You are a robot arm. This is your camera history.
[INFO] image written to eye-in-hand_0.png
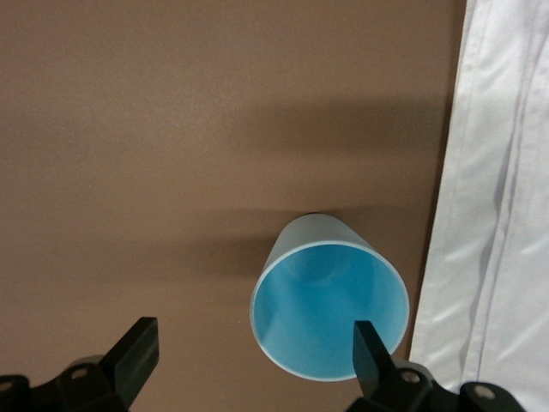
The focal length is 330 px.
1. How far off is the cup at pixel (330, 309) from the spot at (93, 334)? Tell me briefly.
approx 7.4 inches
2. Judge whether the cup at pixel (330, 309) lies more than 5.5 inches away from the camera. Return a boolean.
true
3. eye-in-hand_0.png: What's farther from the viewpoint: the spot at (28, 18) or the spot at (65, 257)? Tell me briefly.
The spot at (65, 257) is deeper.
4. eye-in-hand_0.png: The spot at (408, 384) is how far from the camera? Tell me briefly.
Its depth is about 3.9 inches.
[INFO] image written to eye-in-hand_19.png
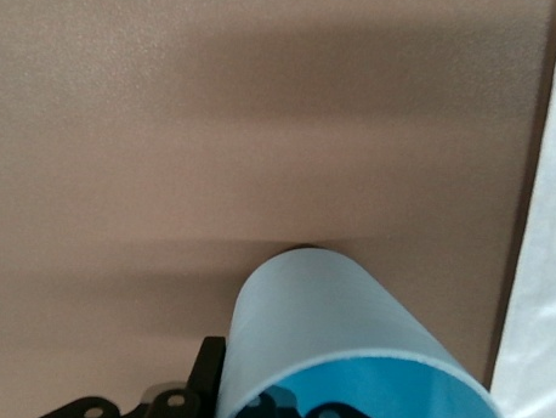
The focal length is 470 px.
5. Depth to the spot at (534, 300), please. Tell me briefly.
Somewhere near 7.5 inches.
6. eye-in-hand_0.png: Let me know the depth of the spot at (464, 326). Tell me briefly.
The spot at (464, 326) sits about 9.8 inches away.
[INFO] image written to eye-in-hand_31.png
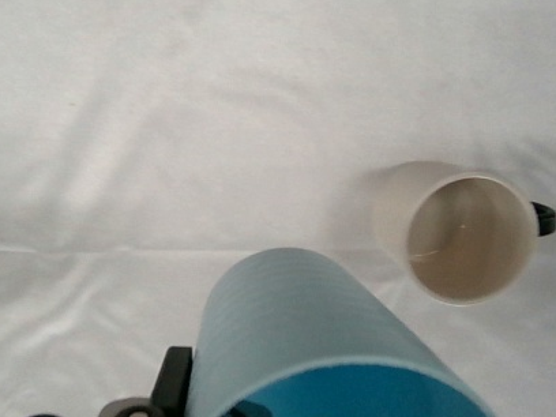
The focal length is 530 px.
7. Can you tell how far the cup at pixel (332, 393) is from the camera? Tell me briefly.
Somewhere near 7.3 inches.
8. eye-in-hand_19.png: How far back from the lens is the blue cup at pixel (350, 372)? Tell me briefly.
Roughly 7.4 inches.
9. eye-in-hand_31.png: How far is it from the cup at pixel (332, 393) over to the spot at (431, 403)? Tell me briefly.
My estimate is 1.4 inches.
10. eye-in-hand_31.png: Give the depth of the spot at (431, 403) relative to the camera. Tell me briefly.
6.3 inches.
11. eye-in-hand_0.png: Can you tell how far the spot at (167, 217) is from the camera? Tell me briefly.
It's roughly 9.2 inches from the lens.
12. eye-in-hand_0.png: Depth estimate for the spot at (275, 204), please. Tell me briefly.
It's 9.1 inches away.
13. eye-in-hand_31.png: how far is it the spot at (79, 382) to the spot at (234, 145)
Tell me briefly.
About 9.6 inches.
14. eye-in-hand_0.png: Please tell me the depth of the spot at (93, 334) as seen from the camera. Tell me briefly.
That's 10.3 inches.
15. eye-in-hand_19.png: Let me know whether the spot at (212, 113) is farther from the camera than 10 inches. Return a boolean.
false
